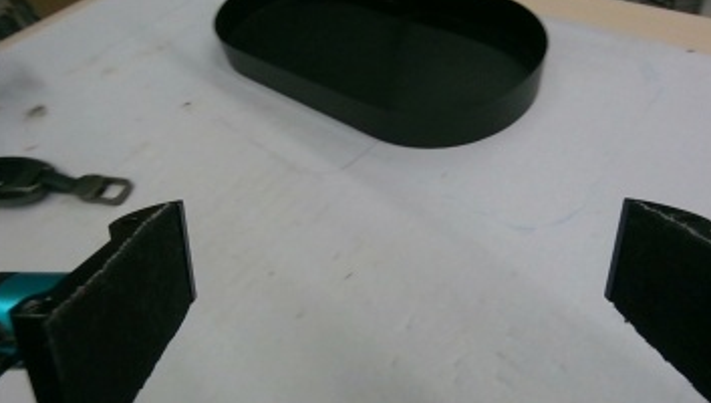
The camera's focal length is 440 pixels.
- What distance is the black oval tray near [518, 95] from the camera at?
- The depth is 0.273 metres.
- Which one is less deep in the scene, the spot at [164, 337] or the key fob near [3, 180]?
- The spot at [164, 337].
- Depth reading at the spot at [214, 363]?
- Around 0.217 metres.
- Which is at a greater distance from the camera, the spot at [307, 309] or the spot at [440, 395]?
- The spot at [307, 309] is farther.
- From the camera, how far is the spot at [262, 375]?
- Around 0.210 metres.
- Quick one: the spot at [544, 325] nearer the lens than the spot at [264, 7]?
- yep
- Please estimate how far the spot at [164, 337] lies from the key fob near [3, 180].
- I get 0.319 metres.
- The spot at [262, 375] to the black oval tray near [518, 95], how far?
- The distance is about 0.219 metres.
